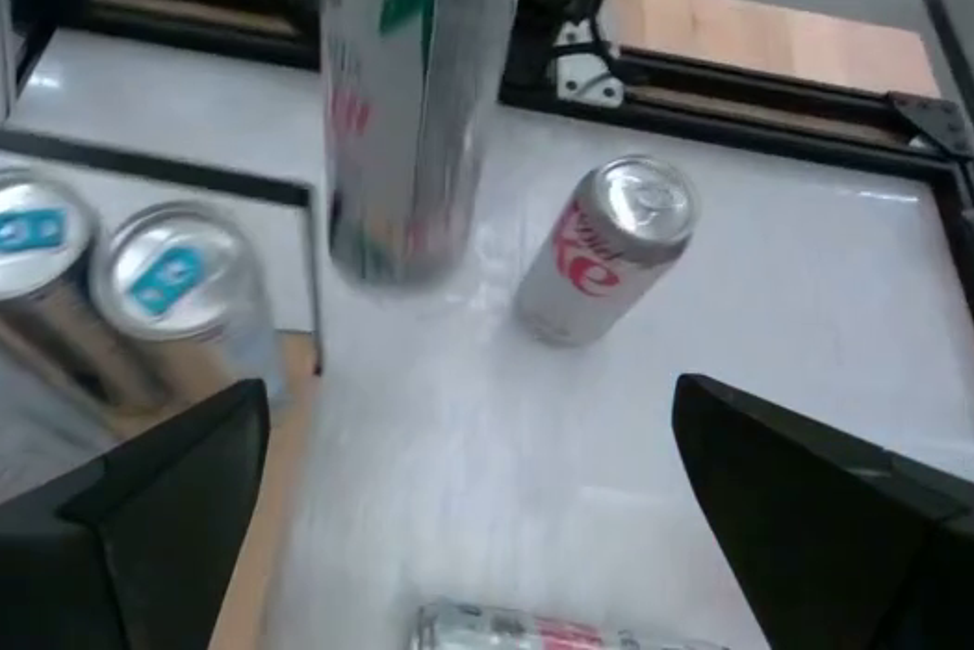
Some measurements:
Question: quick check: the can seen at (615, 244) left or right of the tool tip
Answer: right

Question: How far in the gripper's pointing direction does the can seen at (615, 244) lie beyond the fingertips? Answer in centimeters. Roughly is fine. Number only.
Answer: 19

